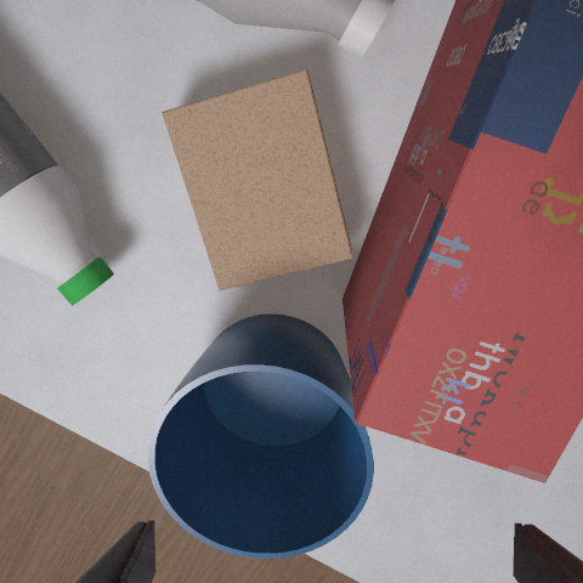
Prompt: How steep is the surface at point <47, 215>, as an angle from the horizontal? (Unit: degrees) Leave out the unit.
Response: 48

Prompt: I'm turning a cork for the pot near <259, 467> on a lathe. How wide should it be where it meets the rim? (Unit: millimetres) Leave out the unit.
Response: 107

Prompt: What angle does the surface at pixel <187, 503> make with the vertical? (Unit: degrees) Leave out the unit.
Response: 4

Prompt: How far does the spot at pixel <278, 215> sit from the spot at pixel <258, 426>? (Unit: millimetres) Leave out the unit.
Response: 150

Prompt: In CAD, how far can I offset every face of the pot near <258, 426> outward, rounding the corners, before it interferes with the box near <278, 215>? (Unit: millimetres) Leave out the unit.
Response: 26

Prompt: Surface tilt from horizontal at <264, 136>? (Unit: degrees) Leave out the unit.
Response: 0

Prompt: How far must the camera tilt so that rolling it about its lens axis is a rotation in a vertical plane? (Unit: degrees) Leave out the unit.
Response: 71

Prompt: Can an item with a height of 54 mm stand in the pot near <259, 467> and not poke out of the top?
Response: Yes

